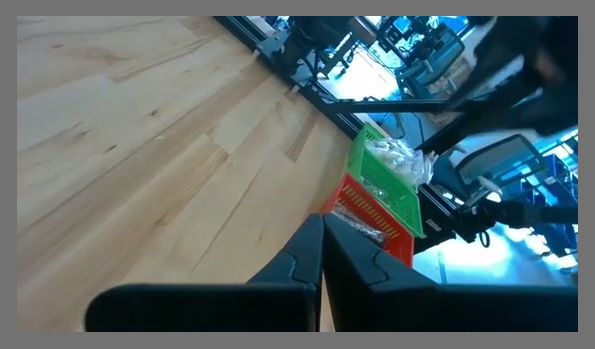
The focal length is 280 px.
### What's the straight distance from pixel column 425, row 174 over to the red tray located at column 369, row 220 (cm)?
19.3

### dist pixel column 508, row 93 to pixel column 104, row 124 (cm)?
63.7

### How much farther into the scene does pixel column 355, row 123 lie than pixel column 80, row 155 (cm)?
39.0

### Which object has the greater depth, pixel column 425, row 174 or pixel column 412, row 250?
pixel column 425, row 174

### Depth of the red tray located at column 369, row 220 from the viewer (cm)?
45.3

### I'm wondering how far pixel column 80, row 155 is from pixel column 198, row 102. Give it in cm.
17.8

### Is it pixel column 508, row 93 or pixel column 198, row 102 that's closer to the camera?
pixel column 198, row 102

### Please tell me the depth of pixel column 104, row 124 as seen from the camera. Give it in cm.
29.6

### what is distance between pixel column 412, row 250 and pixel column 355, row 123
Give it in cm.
33.0

